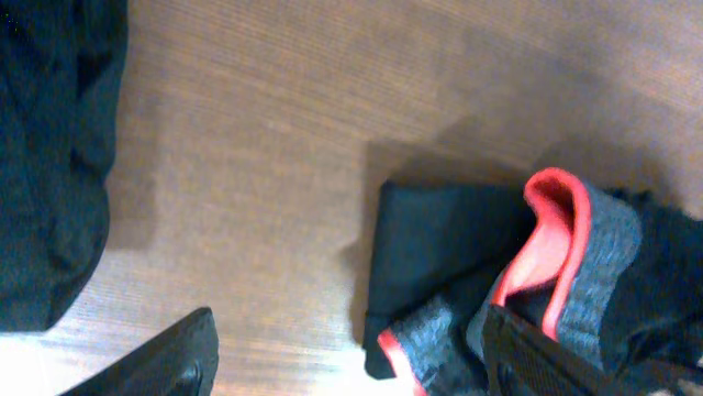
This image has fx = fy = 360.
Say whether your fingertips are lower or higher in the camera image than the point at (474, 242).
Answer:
lower
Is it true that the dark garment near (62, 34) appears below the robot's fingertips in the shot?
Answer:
no
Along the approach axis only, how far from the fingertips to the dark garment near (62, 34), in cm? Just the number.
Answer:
11.1
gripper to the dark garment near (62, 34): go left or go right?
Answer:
left
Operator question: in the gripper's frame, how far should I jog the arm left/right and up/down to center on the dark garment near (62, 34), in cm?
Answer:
13.6 to the left, 6.8 up
